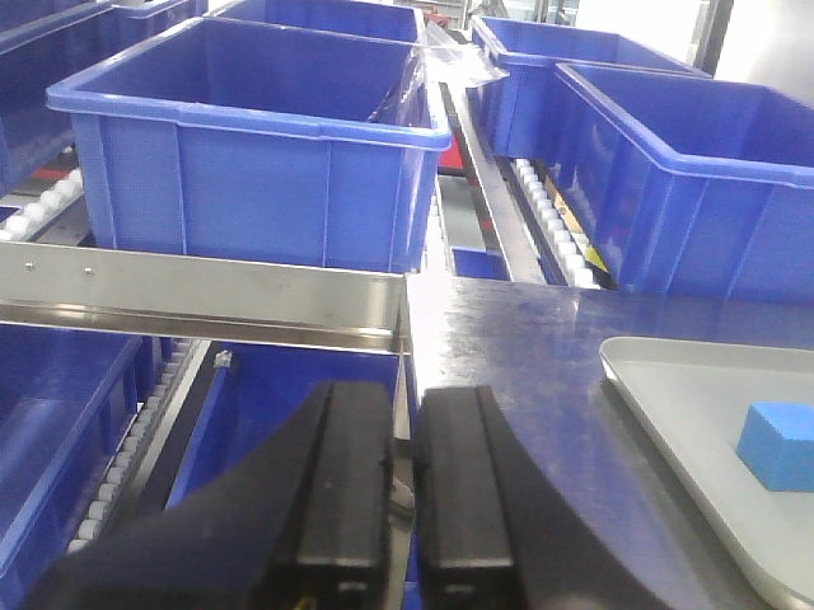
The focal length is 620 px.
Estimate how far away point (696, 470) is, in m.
0.362
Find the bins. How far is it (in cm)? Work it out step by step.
Pixel: (253, 167)
Edges: (73, 125), (437, 156)
Size in the image = √((437 - 73)² + (156 - 125)²) = 365 px
Actual size ≈ 31.9 cm
Distance from the camera = focal length × actual size / size in the image = 620 × 31.9 / 365 = 54.2 cm
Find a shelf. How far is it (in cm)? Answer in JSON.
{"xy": [192, 291], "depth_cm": 63.2}
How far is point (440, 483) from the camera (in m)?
0.087
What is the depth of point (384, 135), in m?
0.553
